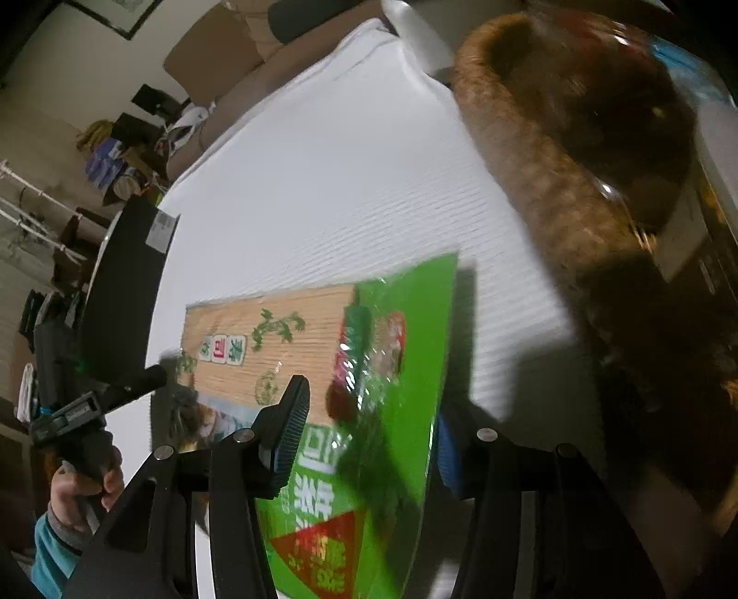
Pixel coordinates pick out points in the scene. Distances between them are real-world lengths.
The vector from the spot at pixel (x=505, y=309) to the spot at pixel (x=326, y=266) has a length of 12 cm.
The image puts the spot at pixel (x=494, y=386) at a depth of 11 cm.
A straight line from the spot at pixel (x=372, y=184) to the spot at pixel (x=185, y=222) would be 40 cm long.
From the viewpoint of this photo, the spot at pixel (x=157, y=321) is 35 cm away.
From the look of it, the spot at pixel (x=505, y=309) is 12 cm from the camera.
Between the spot at pixel (x=535, y=305) and the spot at pixel (x=326, y=266), the nearer to the camera turns out to be the spot at pixel (x=535, y=305).
